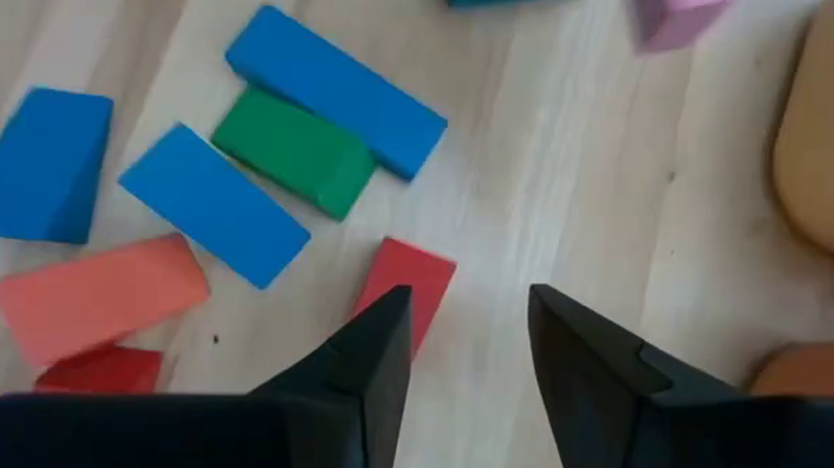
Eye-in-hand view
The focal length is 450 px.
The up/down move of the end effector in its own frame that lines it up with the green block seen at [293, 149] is 2.1 cm up.
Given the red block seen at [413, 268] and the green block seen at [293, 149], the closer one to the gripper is the red block.
